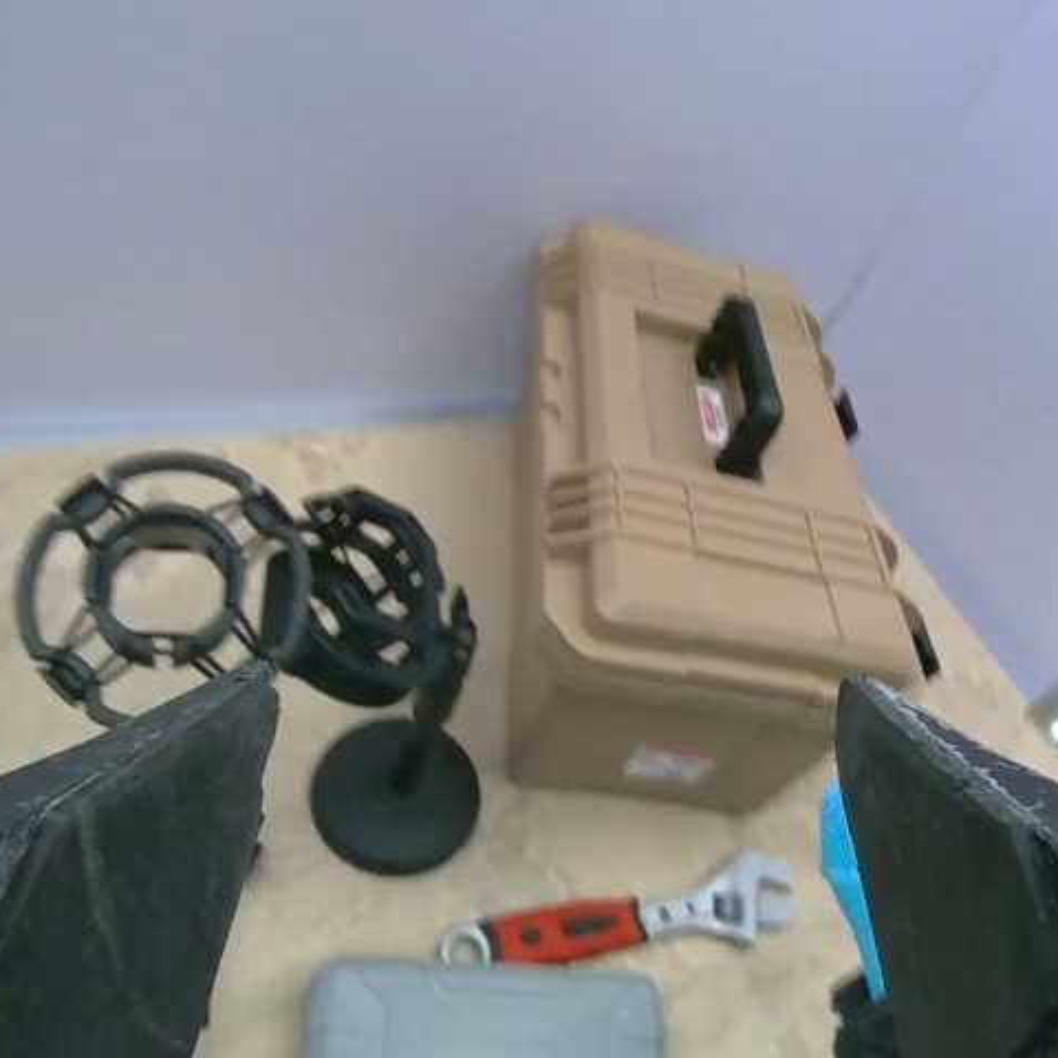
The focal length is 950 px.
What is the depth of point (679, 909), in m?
0.630
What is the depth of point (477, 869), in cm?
60.8
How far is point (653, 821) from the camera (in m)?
0.680
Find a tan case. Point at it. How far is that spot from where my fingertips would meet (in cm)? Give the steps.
Where the fingertips would meet: pixel (556, 693), depth ~ 14.8 cm
Tan case: pixel (706, 600), depth ~ 53.3 cm
Ahead = object depth - fingertip depth = 53.3 - 14.8 = 38.5 cm
Right of the fingertips ~ 6.3 cm
Down from the fingertips ~ 1.1 cm
Straight-line distance = sqrt(ahead**2 + right**2 + down**2) = sqrt(38.5**2 + 6.3**2 + 1.1**2) = 39.0 cm
